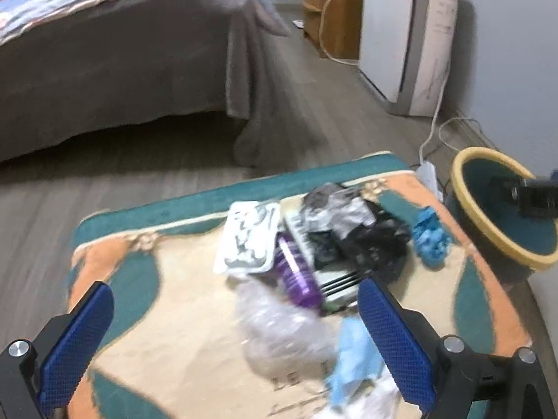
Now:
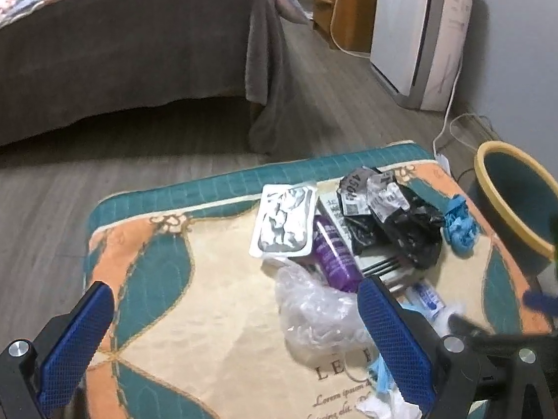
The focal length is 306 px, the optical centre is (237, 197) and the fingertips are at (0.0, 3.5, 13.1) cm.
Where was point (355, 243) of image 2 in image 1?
[316, 259]
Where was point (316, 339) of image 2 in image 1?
[266, 352]
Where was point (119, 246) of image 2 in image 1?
[97, 263]
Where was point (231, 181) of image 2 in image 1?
[203, 199]
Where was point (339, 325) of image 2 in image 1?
[292, 340]
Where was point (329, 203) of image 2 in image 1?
[293, 219]
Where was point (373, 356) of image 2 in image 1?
[331, 368]
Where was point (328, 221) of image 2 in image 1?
[290, 237]
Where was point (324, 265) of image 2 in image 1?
[283, 281]
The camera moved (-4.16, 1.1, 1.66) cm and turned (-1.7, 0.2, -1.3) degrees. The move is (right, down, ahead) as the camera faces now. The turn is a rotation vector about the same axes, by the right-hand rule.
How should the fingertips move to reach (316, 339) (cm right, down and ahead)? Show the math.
Match in image 1: (266, 352)
Lens distortion: too large to triangulate
Depth ≈ 22.6 cm
Right of the camera ≈ 6.4 cm
Down from the camera ≈ 11.7 cm
From the fingertips = (right, down, depth) - fingertips = (6.4, 11.7, 22.6) - (0.0, 3.5, 13.1) = (6.4, 8.2, 9.5) cm
Between the fingers? no
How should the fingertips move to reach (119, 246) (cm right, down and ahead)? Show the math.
Match in image 1: (97, 263)
Lens distortion: too large to triangulate
Depth ≈ 32.8 cm
Right of the camera ≈ -13.5 cm
Down from the camera ≈ 5.7 cm
From the fingertips = (right, down, depth) - fingertips = (-13.5, 5.7, 32.8) - (0.0, 3.5, 13.1) = (-13.5, 2.2, 19.7) cm
Between the fingers? no
